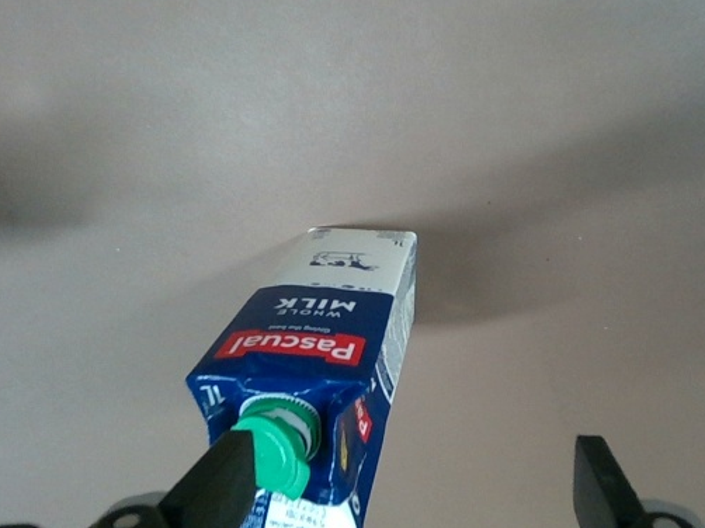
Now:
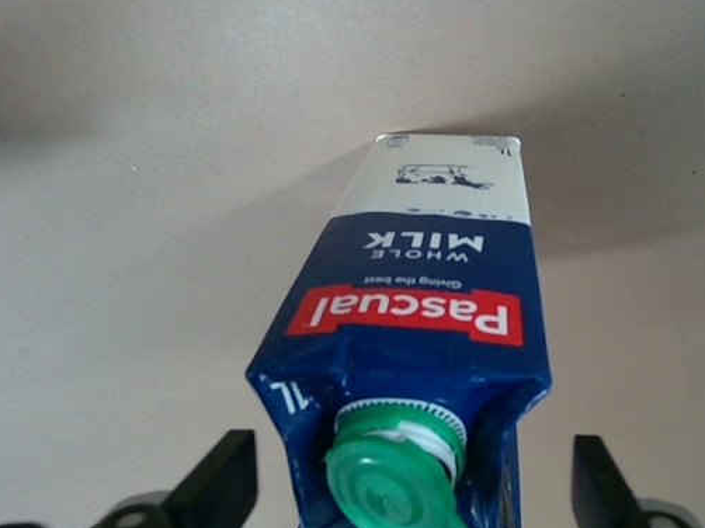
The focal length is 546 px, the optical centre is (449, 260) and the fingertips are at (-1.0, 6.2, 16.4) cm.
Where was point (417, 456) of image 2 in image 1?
[284, 428]
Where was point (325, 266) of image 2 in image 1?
[246, 318]
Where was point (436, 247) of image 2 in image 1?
[321, 308]
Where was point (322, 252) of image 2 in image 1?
[246, 310]
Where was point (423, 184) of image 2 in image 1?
[328, 266]
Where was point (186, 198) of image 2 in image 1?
[157, 273]
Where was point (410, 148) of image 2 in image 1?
[329, 239]
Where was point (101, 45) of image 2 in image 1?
[102, 158]
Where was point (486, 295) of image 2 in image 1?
[344, 337]
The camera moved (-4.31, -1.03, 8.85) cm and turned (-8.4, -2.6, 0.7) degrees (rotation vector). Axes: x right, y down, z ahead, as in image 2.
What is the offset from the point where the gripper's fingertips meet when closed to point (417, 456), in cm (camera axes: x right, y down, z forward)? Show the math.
In image 1: (284, 428)
Lens distortion: small
Without the rotation = (284, 428) rotated by (8.4, 2.6, -0.7) degrees = (317, 344)
Parallax in y = 344 - 456 = -112 px
Pixels from centre = 344 - 260 = 84 px
Depth = (focal length * move down - pixels from centre * move ahead) / parallax = (546 * (-1.03) - 84 * 8.85) / (-112) = (-562.38 - 743.4) / (-112) = -1305.78 / (-112) = 11.7 cm
Right of the camera = (x - centre x) * depth / focal length = (417 - 449) * 11.7 / 546 = -0.7 cm
Down from the camera = (y - centre y) * depth / focal length = (456 - 260) * 11.7 / 546 = 4.2 cm
From the fingertips = (right, down, depth) - fingertips = (-0.7, 4.2, 11.7) - (-1.0, 6.2, 16.4) = (0.3, -2.0, -4.7) cm
Between the fingers? no
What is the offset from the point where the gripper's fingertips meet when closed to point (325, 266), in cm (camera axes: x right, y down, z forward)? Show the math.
In image 1: (246, 318)
Lens distortion: small
Without the rotation = (246, 318) rotated by (8.4, 2.6, -0.7) degrees = (275, 240)
Parallax in x = 275 - 325 = -50 px
Pixels from centre = 275 - 449 = -174 px
Depth = (focal length * move right - pixels from centre * move ahead) / parallax = (546 * (-4.31) - (-174) * 8.85) / (-50) = (-2353.26 - (-1539.9)) / (-50) = -813.36 / (-50) = 16.3 cm
Right of the camera = (x - centre x) * depth / focal length = (325 - 449) * 16.3 / 546 = -3.7 cm
Down from the camera = (y - centre y) * depth / focal length = (266 - 260) * 16.3 / 546 = 0.2 cm
From the fingertips = (right, down, depth) - fingertips = (-3.7, 0.2, 16.3) - (-1.0, 6.2, 16.4) = (-2.7, -6.0, -0.1) cm
Between the fingers? no
